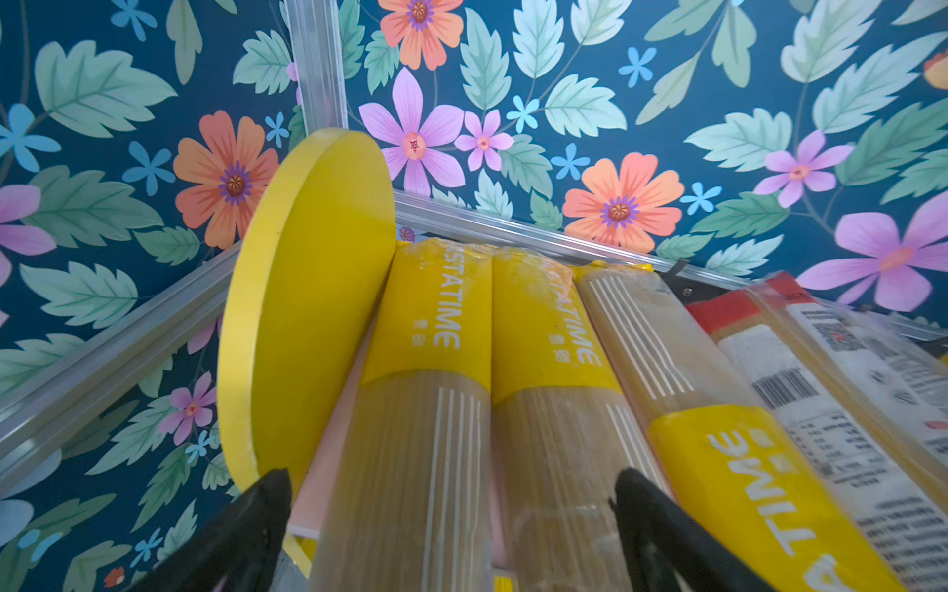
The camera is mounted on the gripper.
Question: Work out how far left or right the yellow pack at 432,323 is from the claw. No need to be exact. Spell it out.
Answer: left by twelve millimetres

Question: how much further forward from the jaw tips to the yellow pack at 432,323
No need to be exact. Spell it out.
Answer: one hundred fourteen millimetres

